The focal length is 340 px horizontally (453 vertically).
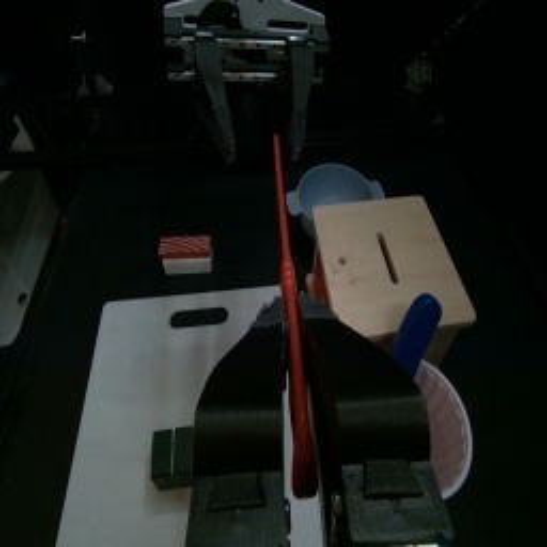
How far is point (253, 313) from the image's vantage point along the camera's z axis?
0.468 meters

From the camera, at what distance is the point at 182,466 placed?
13.09 inches
